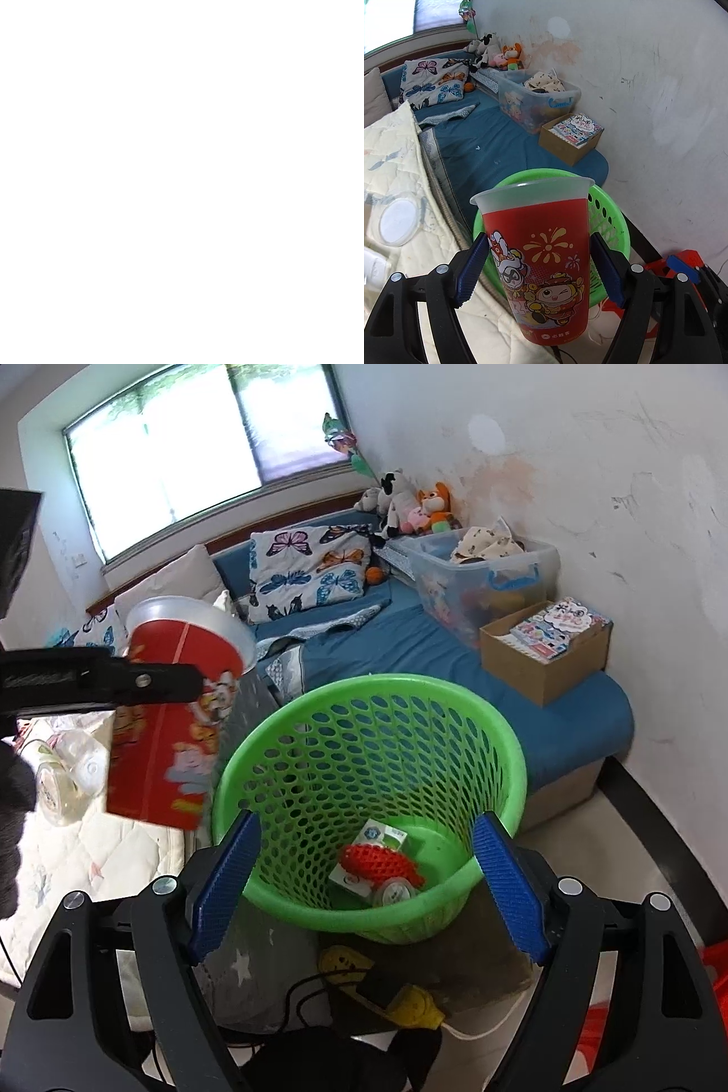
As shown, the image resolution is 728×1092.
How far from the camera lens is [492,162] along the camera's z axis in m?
0.709

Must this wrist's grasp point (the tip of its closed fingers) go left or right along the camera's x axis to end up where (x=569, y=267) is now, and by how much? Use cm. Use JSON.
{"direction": "right", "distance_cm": 1.9}

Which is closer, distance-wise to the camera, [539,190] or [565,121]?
[539,190]

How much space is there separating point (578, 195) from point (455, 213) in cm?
55.6

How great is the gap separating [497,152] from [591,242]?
2.329ft

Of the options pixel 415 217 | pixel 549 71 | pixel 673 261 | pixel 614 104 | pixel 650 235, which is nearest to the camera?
pixel 673 261

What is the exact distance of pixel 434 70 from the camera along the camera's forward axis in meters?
0.932

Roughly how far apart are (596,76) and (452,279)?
929 mm

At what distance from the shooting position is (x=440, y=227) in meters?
0.199

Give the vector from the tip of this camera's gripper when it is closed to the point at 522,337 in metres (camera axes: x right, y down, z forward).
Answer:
(-0.018, 0.134, 0.006)

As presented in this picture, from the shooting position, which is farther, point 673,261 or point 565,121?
point 565,121

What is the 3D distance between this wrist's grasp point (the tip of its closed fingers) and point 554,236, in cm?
4.6

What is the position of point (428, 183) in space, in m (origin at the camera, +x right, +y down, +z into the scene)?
(-0.197, 0.000, 0.240)

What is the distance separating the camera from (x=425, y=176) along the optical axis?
24.8 centimetres

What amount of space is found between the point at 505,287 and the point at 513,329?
0.110 metres

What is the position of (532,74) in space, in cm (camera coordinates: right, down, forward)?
(-7.6, -69.2, 95.7)

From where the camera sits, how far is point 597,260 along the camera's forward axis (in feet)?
0.318

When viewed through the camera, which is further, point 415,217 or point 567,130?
point 567,130

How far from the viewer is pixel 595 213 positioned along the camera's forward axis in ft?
1.189

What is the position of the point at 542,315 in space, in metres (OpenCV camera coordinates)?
(-0.001, 0.080, 0.082)

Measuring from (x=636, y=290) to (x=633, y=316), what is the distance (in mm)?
16

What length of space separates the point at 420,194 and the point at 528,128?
2.365 feet

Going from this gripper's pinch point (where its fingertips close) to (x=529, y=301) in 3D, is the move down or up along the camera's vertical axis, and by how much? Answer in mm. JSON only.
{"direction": "down", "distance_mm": 28}

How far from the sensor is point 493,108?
101.2cm

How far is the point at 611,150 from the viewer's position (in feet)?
2.828

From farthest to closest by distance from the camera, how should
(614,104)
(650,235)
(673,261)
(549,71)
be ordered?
(549,71), (650,235), (614,104), (673,261)

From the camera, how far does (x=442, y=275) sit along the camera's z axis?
0.064 m
